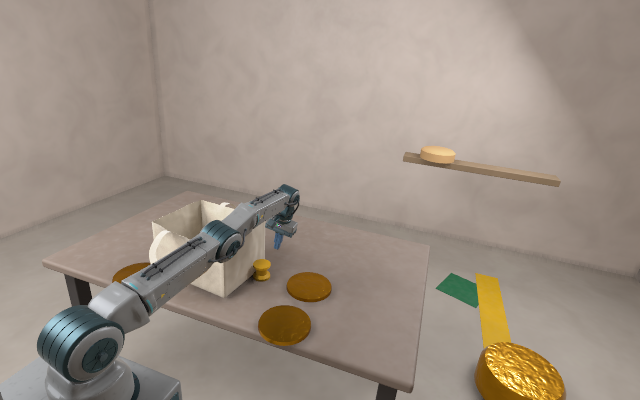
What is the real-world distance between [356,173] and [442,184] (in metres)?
0.870

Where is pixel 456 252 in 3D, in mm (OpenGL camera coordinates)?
(1298, -499, -3335)

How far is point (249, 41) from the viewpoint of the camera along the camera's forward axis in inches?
142.30

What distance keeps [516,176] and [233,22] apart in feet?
9.953

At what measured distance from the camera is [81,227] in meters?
3.214

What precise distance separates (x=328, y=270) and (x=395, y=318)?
364 millimetres

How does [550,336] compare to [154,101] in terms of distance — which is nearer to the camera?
[550,336]

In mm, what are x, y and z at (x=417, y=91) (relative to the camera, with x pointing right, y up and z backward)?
(901, 1003, -3243)

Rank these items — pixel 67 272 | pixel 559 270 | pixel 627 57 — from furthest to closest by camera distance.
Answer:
pixel 559 270 → pixel 627 57 → pixel 67 272

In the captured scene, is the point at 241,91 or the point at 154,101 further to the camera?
the point at 154,101

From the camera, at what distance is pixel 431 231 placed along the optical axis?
3659 mm

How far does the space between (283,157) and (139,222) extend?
2300mm

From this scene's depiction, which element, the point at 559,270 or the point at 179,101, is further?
the point at 179,101

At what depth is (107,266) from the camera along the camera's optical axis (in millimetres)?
1417

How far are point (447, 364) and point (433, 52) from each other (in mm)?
2502

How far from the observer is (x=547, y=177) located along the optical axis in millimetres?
2511

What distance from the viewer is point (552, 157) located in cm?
306.2

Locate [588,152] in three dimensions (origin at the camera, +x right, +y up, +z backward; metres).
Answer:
(2.266, 0.401, -2.961)

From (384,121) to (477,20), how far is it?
44.00 inches

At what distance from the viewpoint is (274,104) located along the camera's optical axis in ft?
12.335

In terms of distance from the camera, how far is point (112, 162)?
12.538 ft

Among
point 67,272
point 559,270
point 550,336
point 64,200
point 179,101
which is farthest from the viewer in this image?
point 179,101

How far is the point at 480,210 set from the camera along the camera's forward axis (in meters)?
3.420
